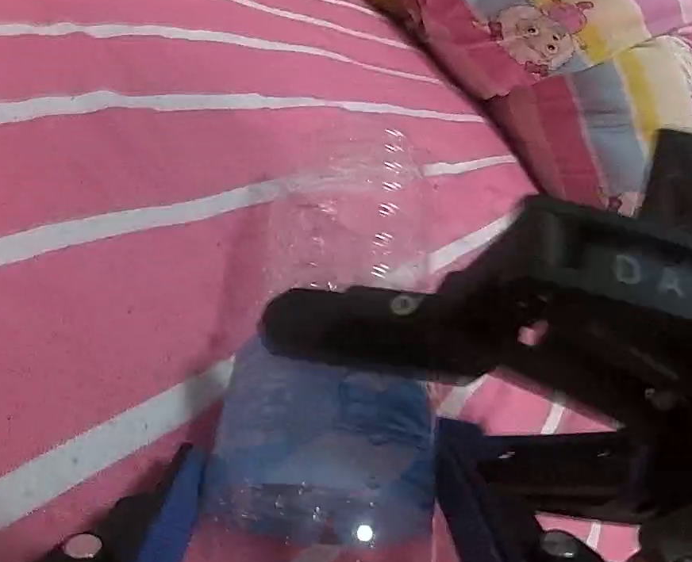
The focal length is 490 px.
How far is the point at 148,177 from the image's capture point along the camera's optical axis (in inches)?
7.21

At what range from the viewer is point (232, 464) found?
106 millimetres

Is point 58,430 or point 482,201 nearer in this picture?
point 58,430

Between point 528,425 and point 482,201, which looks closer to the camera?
point 528,425

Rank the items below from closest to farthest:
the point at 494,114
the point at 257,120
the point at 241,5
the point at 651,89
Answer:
the point at 257,120 < the point at 241,5 < the point at 651,89 < the point at 494,114

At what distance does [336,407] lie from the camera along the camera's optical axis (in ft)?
0.369

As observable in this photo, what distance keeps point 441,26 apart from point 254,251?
0.524 meters

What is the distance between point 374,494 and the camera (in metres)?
0.099

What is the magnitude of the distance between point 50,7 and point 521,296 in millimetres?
271

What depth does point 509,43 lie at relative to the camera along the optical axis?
1.740 feet

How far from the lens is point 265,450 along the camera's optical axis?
10.5cm

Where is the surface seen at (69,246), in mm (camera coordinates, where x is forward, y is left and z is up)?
(142, 90, 13)

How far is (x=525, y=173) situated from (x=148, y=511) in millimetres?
635

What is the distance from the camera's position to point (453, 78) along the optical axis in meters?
0.656

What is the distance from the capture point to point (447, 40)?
1.921ft

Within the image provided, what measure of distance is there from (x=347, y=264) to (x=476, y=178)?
34.3cm

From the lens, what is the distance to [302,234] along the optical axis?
0.158m

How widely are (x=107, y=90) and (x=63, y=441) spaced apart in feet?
0.525

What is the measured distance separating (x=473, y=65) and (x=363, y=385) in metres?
0.590

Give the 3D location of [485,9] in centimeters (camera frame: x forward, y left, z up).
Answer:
(52.2, -17.3, 33.8)

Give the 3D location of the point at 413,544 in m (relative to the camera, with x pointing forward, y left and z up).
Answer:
(0.100, -0.016, -0.060)

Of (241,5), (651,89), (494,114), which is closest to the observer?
(241,5)

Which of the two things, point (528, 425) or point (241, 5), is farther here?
point (241, 5)
